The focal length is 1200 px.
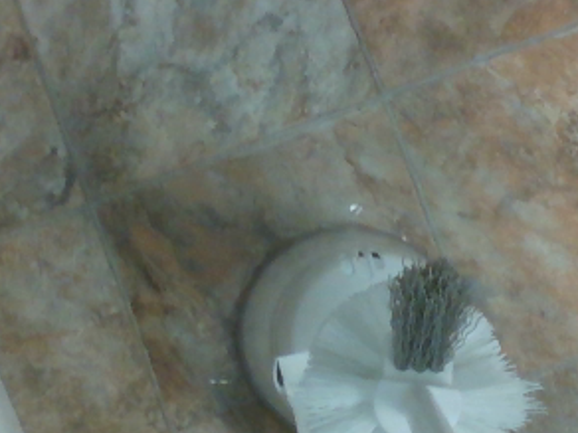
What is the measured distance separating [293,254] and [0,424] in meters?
0.206

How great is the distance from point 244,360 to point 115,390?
0.269ft

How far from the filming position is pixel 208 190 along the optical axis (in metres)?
0.758

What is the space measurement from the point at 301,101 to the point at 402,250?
4.52 inches

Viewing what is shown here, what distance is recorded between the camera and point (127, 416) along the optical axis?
2.438 ft

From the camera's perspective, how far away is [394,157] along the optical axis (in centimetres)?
76.1

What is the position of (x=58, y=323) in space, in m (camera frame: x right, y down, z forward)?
(-0.144, 0.067, 0.749)

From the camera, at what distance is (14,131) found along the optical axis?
2.495ft

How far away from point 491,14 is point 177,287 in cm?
26.6

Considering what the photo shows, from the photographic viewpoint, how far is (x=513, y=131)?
2.502 feet

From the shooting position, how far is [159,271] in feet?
2.469

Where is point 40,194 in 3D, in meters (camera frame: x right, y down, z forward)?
(-0.157, -0.014, 0.757)

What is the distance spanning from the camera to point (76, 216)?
0.756 metres

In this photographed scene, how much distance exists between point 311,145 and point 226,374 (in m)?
0.155

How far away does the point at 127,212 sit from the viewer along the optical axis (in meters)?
0.756

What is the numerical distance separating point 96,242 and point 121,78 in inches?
4.20

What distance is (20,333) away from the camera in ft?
2.456

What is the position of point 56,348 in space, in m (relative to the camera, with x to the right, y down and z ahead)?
(-0.145, 0.083, 0.748)
